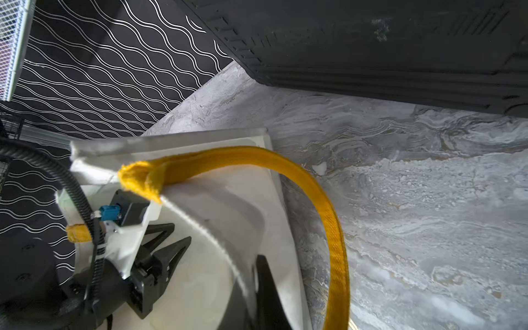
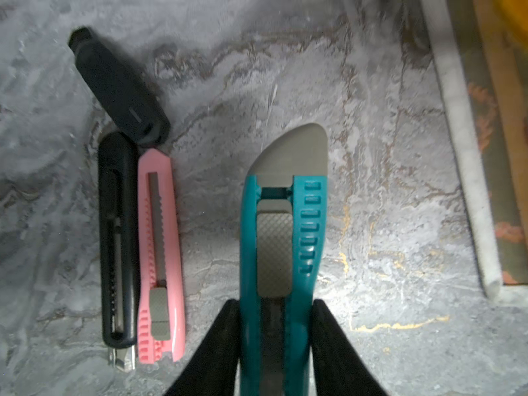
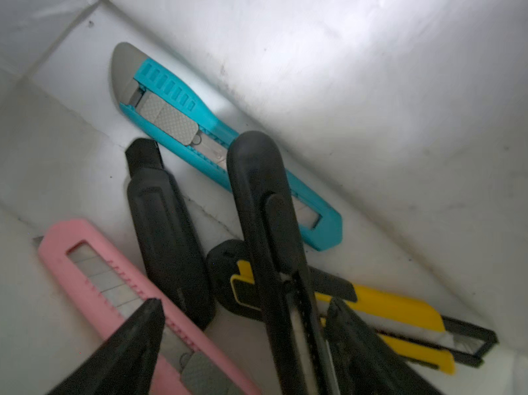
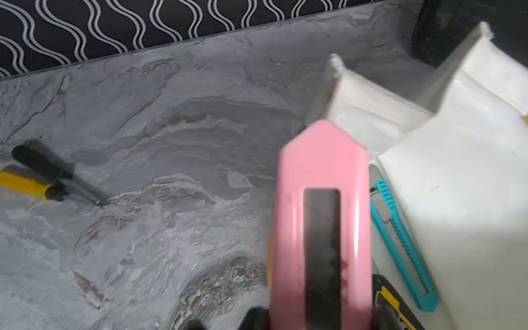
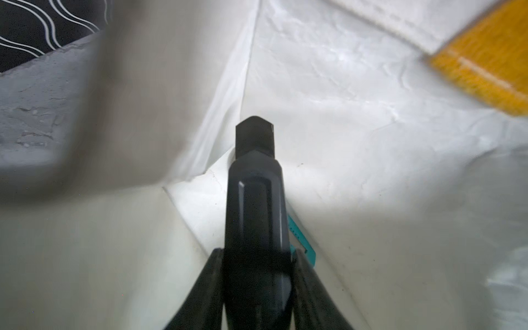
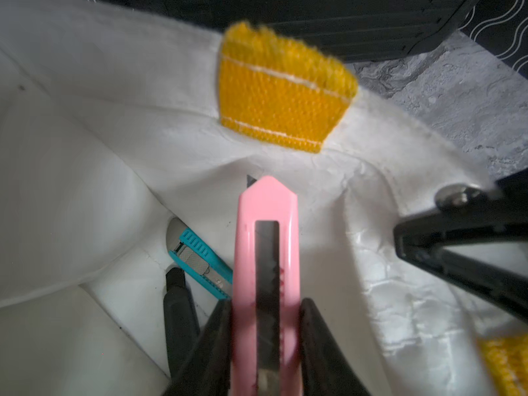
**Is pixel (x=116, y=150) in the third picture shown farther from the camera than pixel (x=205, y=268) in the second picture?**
No.

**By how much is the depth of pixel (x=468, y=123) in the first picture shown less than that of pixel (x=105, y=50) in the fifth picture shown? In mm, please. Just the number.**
70

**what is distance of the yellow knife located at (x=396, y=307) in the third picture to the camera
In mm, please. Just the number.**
132

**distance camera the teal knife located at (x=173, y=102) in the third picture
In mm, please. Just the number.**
123

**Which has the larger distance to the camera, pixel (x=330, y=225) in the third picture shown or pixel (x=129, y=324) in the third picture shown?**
pixel (x=330, y=225) in the third picture shown

